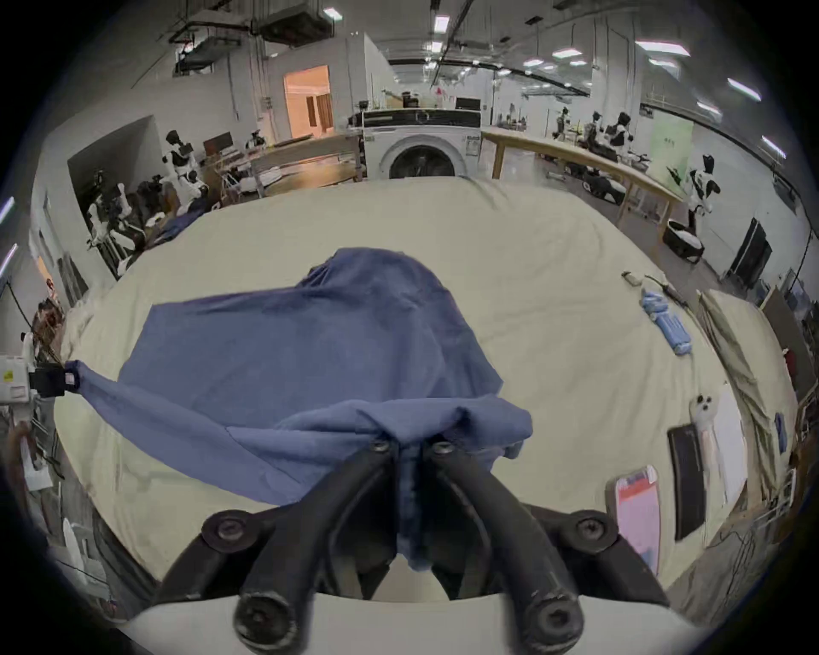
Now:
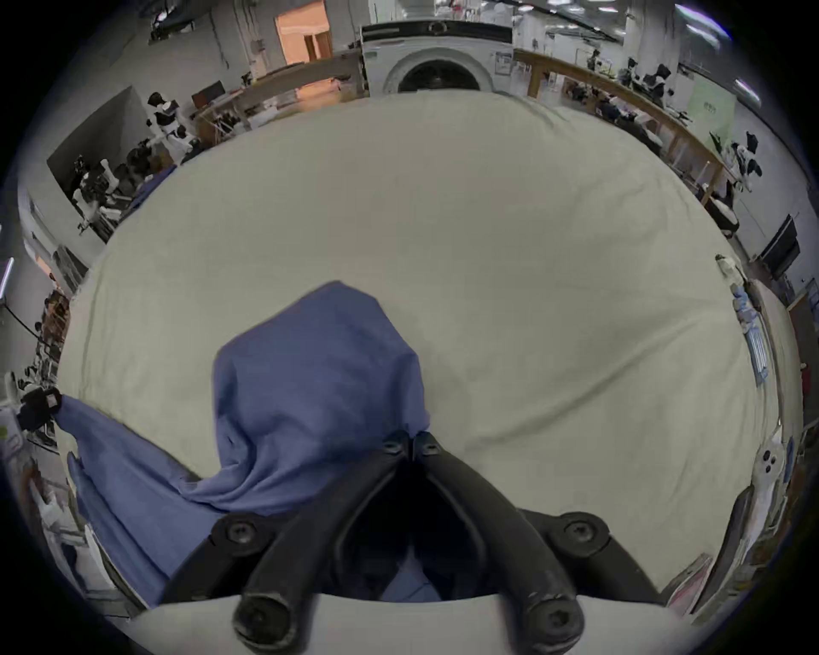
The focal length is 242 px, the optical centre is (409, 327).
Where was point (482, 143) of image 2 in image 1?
[443, 225]
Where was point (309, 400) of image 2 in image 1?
[358, 338]
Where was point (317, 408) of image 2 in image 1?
[362, 341]
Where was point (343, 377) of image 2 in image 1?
[373, 330]
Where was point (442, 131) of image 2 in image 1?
[420, 217]
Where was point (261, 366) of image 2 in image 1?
[333, 327]
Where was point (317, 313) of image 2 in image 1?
[361, 307]
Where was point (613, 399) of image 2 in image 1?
[503, 344]
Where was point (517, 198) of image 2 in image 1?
[457, 259]
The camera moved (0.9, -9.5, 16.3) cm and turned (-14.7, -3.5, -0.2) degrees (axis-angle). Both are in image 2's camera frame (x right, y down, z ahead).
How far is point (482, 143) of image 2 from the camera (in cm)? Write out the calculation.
Match in image 1: (443, 225)
Lens distortion: too large to triangulate
Depth ~ 24.2 cm
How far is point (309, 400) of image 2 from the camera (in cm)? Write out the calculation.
Match in image 1: (358, 338)
Lens distortion: small
Without the rotation = (358, 338) rotated by (14.7, 3.5, 0.2) degrees = (372, 275)
Parallax in y = 275 - 400 = -125 px
Pixels from centre = 275 - 327 = -52 px
Depth = (focal length * move down - pixels from centre * move ahead) / parallax = (242 * (-9.5) - (-52) * 16.3) / (-125) = (-2299 - (-847.6)) / (-125) = -1451.4 / (-125) = 11.6 cm
